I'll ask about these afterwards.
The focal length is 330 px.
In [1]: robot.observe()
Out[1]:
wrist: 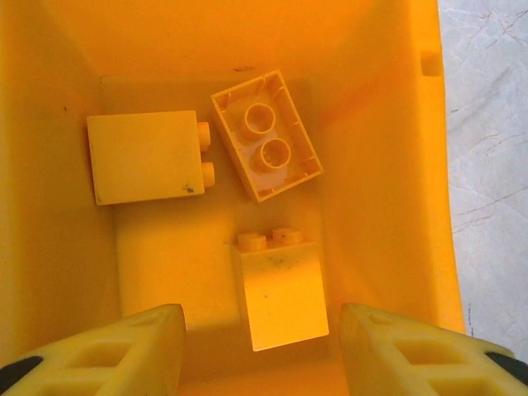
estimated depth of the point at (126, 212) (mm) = 146
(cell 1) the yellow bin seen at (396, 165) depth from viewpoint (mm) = 110
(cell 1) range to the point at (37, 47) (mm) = 94
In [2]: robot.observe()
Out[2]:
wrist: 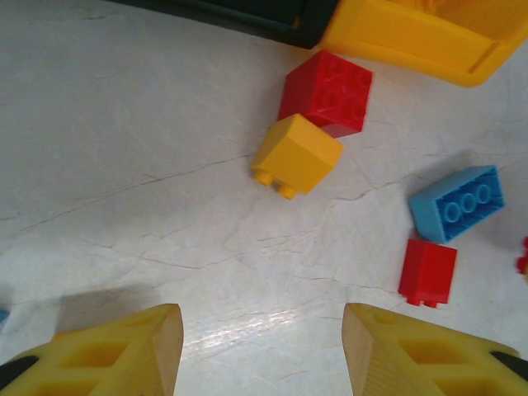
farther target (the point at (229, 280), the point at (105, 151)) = point at (229, 280)
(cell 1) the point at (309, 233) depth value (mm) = 162
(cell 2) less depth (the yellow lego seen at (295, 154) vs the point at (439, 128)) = yellow lego seen at (295, 154)
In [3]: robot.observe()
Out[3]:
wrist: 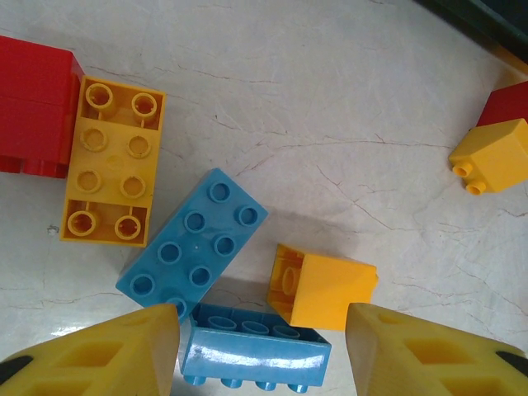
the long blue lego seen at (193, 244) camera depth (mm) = 135
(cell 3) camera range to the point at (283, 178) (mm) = 168
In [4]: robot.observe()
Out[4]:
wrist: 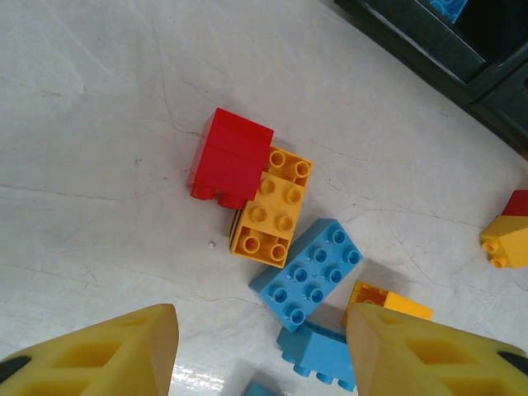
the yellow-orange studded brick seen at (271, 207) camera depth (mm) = 177
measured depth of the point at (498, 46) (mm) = 211
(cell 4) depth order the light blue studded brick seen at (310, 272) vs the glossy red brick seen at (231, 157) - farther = light blue studded brick
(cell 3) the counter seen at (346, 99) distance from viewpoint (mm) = 179
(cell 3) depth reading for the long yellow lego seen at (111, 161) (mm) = 125
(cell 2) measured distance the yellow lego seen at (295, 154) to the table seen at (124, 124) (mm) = 85
